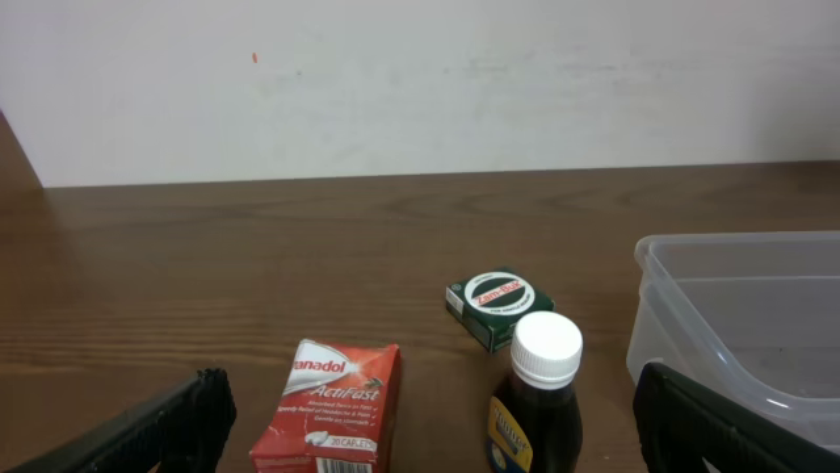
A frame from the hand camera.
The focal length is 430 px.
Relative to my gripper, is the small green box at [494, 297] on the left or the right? Should be right.
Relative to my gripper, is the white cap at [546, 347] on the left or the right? Should be right.
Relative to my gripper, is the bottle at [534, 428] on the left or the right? Should be right.
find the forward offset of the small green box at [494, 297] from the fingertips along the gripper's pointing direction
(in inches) 8.5 in in the pointing direction.
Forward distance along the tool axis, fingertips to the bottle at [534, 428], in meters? Approx. 0.068 m.
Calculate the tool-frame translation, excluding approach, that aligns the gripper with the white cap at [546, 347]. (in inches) Shift 2.1 in right and 2.0 in down.
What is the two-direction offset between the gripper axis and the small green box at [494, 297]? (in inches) It's 2.2 in right and 4.8 in down.
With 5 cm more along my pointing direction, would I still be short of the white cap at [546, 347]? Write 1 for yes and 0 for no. 1
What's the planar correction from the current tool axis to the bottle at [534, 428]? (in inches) It's 2.1 in right and 3.7 in down.
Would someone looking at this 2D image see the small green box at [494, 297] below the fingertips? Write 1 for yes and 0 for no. 0.
